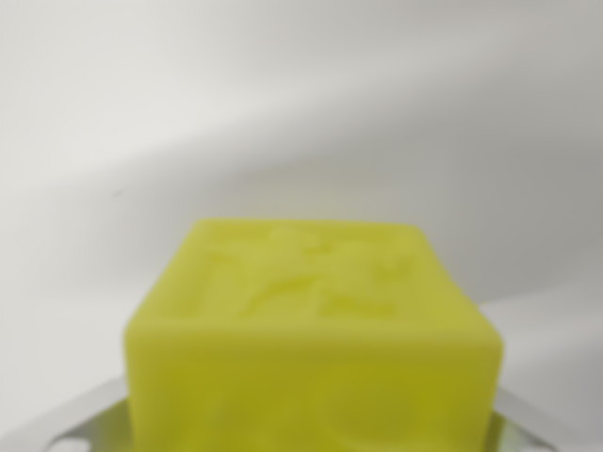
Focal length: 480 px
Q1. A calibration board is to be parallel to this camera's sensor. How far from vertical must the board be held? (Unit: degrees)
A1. 73

